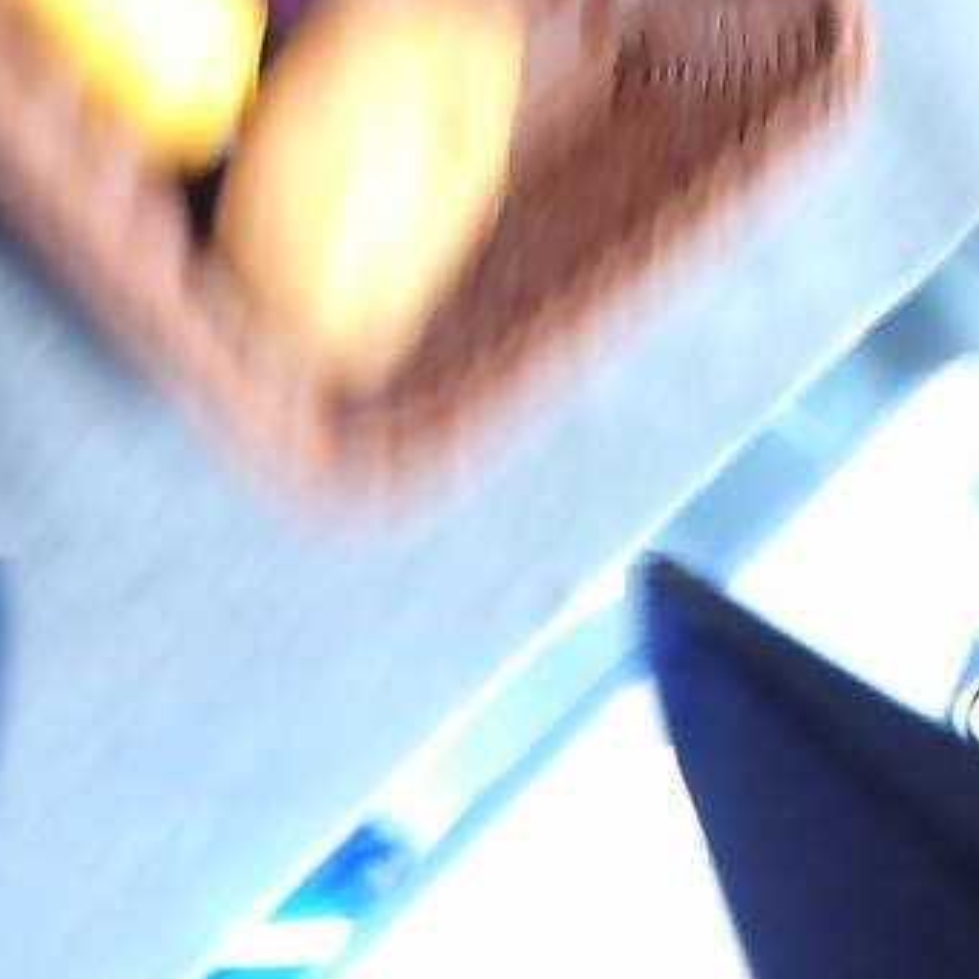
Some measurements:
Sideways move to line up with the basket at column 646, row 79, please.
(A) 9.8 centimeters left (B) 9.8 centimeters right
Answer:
(B) 9.8 centimeters right
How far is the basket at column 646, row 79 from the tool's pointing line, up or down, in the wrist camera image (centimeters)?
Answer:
0.6 centimeters up
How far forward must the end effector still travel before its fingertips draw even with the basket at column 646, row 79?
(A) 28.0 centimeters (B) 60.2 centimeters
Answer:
(A) 28.0 centimeters
